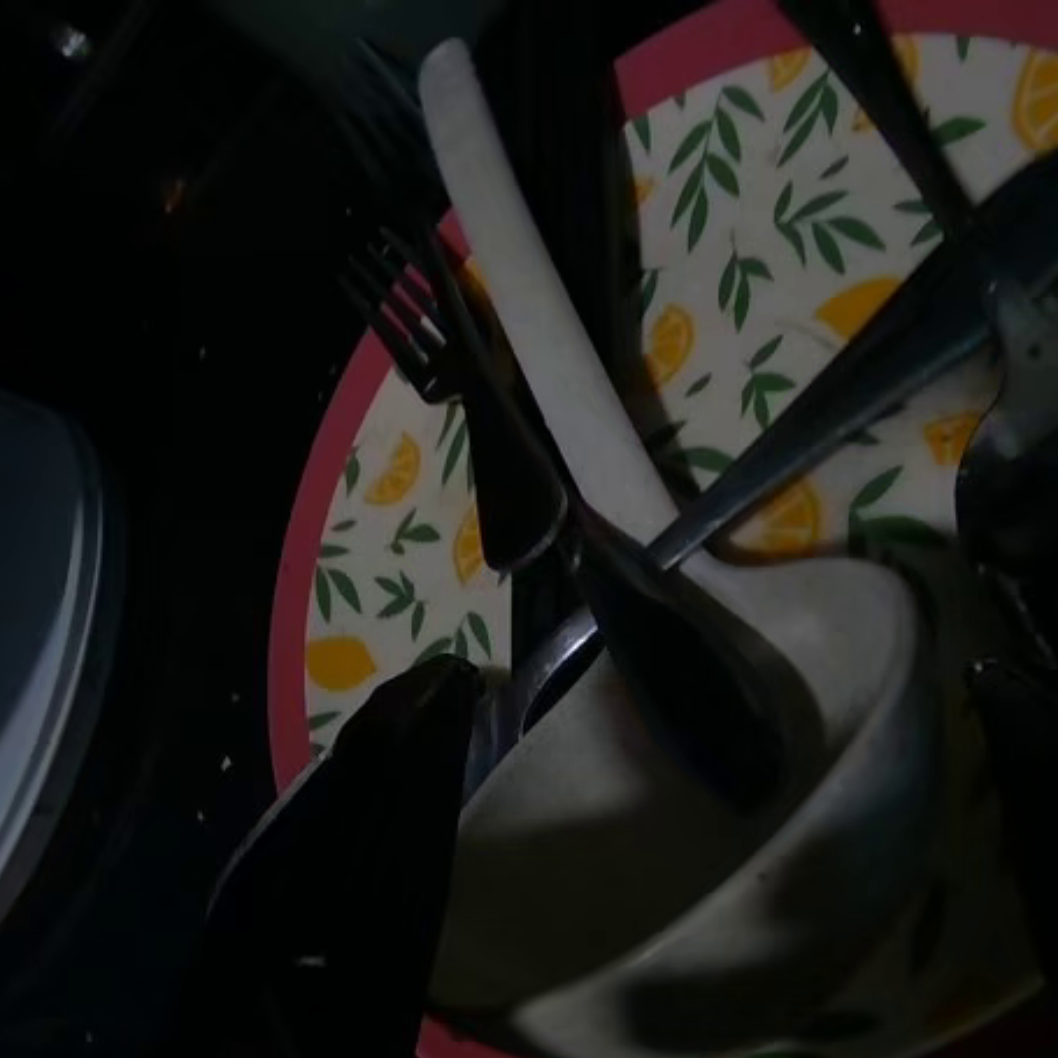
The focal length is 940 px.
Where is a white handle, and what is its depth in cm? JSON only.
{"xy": [582, 408], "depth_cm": 16.9}
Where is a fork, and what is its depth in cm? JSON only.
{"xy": [519, 489], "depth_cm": 16.6}
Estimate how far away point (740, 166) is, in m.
0.182
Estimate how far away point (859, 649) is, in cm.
12.2
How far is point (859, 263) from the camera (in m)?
0.160
